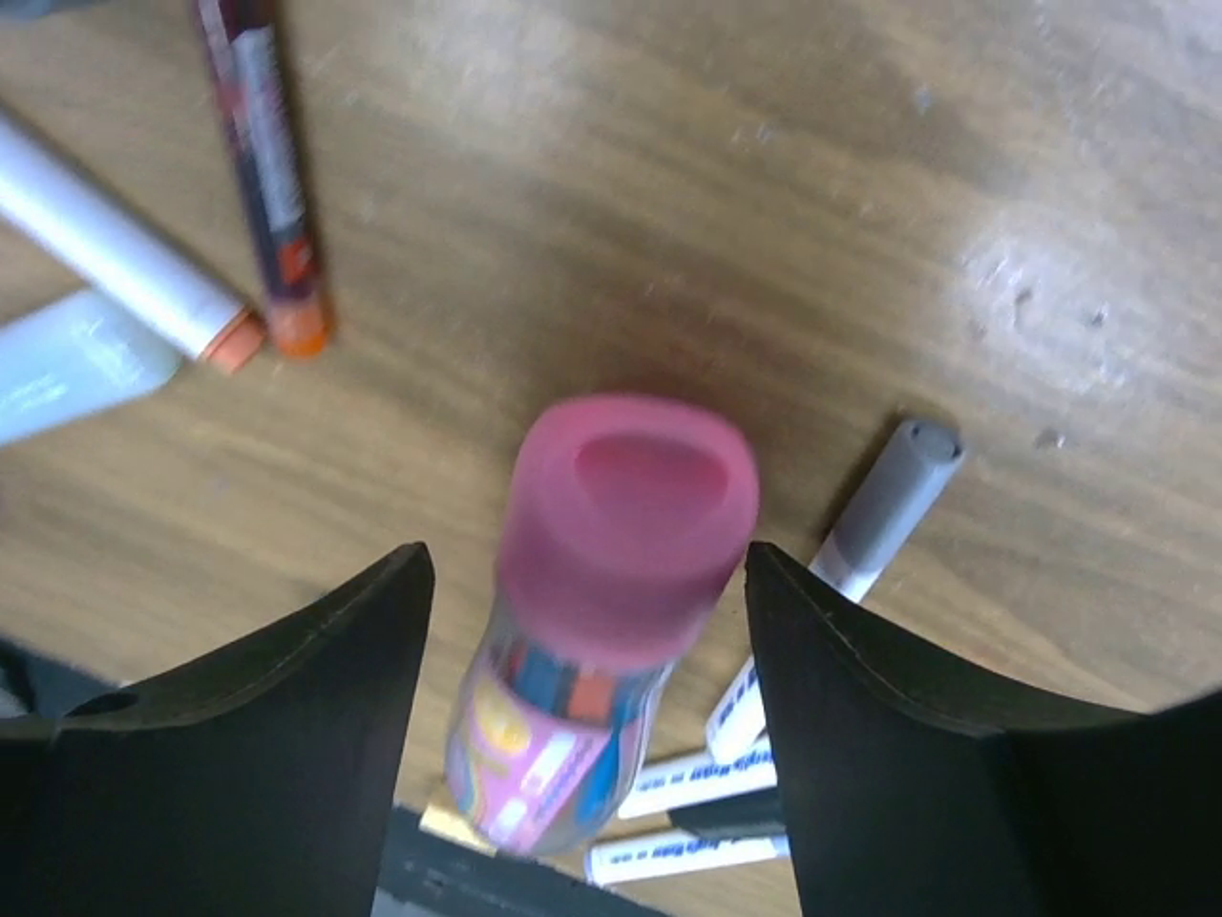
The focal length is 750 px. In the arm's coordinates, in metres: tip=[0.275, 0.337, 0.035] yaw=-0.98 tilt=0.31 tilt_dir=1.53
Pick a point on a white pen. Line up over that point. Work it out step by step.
White pen: at (919, 463)
Spot straight below the gripper: (585, 561)
Error right in the image ≈ 0.057 m
Error up in the image ≈ 0.028 m
Image right, in the arm's axes = (cos(yaw), sin(yaw)) = (cos(-0.98), sin(-0.98)) = (0.557, -0.830)
Image up, in the arm's axes = (-sin(yaw), cos(yaw)) = (0.830, 0.557)
Move = error right × image right + error up × image up = 0.057 × (0.557, -0.830) + 0.028 × (0.830, 0.557) = (0.055, -0.032) m
New position = tip + move = (0.275, 0.337) + (0.055, -0.032) = (0.330, 0.305) m
Length of the move = √(0.055² + (-0.032)²) = 0.064 m
Lined up already (within 0.02 m)? 0.064 ≥ 0.02, so no
